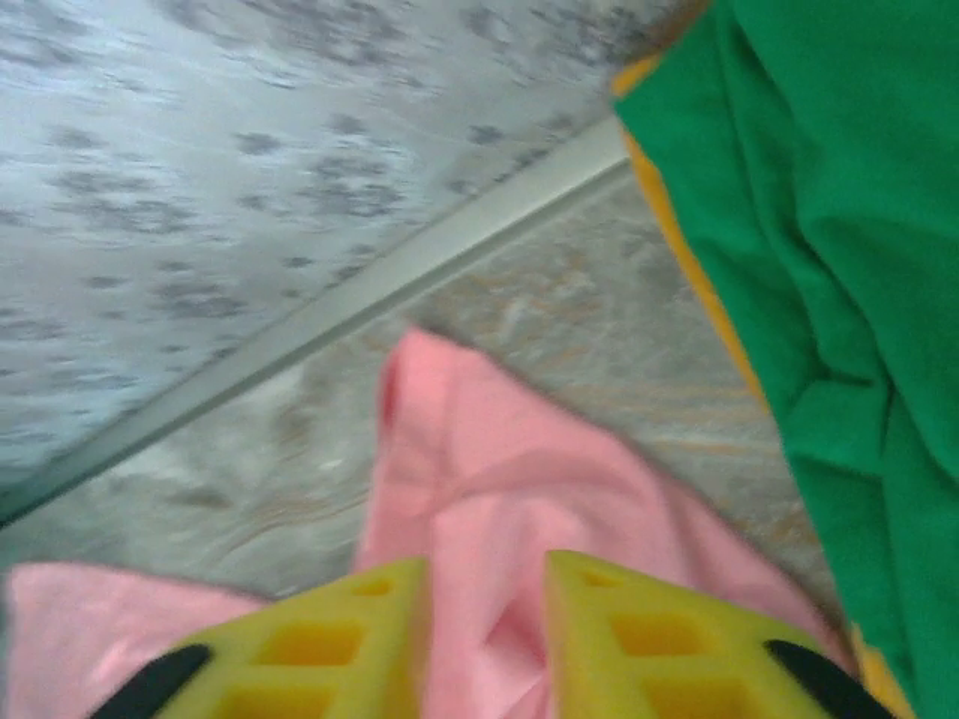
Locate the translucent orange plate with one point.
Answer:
not in this picture
To center the folded green t-shirt seen at (839, 225) on the gripper's axis, what sideways and vertical motion is required? (Unit: cm) Just the number. Use signs: + is right and up.
Answer:
+7.7, +4.5
